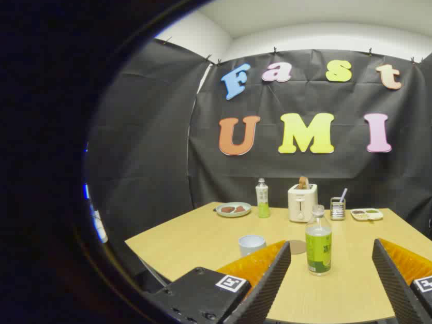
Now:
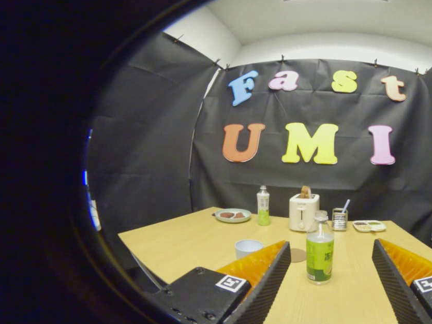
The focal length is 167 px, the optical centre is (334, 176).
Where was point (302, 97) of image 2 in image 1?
[296, 87]
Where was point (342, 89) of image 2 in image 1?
[337, 79]
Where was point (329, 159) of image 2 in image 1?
[326, 148]
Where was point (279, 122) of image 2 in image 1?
[273, 114]
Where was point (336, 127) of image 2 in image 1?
[331, 116]
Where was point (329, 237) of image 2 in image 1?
[327, 230]
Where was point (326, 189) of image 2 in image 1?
[323, 178]
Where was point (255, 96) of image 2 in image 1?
[248, 88]
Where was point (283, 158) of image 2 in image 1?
[279, 149]
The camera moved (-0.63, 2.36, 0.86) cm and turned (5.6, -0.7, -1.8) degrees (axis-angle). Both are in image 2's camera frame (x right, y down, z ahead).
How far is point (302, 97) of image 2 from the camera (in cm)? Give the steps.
Same point in image 1: (296, 87)
Lens distortion: too large to triangulate
Estimated depth ≈ 103.8 cm
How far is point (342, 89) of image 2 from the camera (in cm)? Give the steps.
Same point in image 1: (337, 79)
Lens distortion: too large to triangulate
Estimated depth ≈ 105.4 cm
